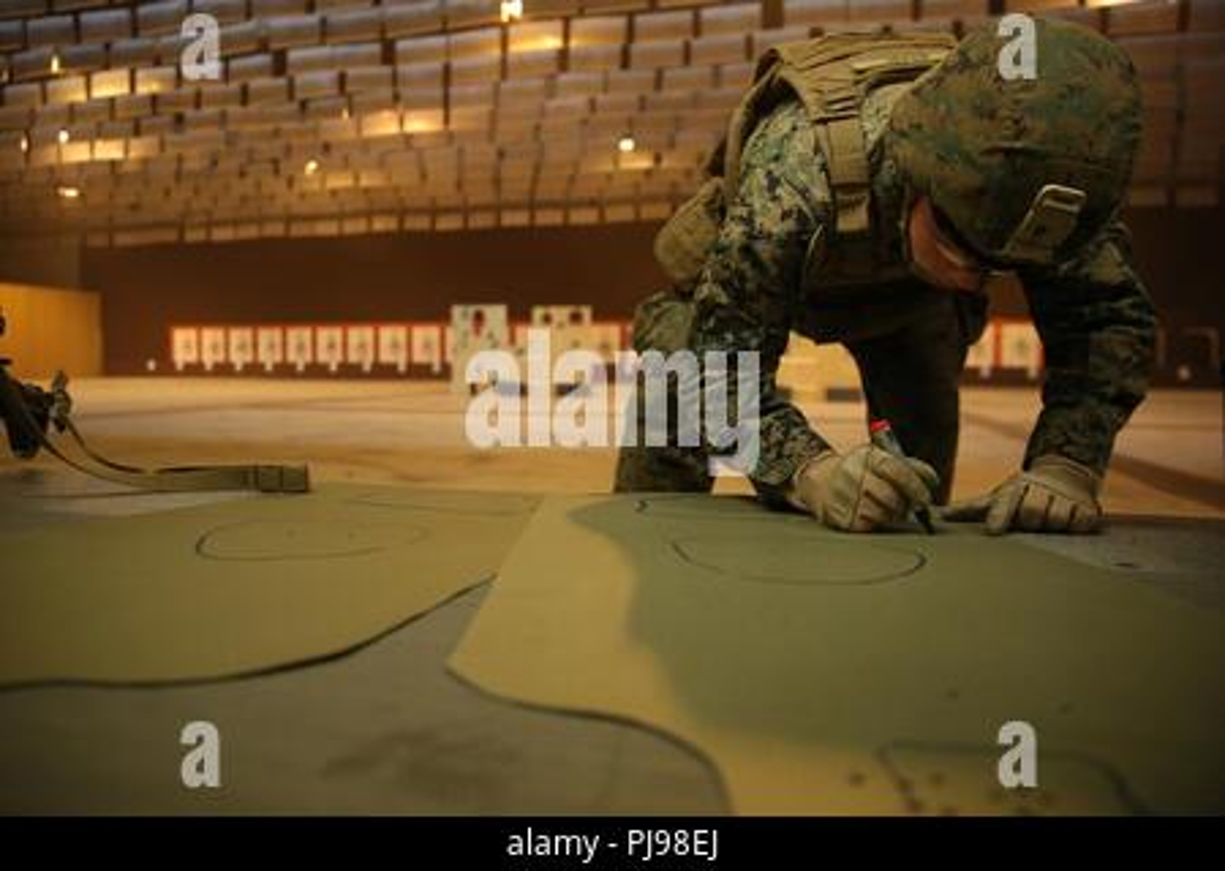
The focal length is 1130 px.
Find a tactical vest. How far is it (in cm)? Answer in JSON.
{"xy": [837, 140], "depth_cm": 131.1}
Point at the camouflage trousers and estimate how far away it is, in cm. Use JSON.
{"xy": [886, 376], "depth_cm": 177.7}
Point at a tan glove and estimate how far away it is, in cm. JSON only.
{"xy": [1038, 502], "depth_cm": 134.0}
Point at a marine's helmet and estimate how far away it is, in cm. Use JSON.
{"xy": [1022, 142], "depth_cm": 113.1}
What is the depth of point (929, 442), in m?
1.778
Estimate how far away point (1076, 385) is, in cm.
143.6
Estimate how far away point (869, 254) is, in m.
1.389
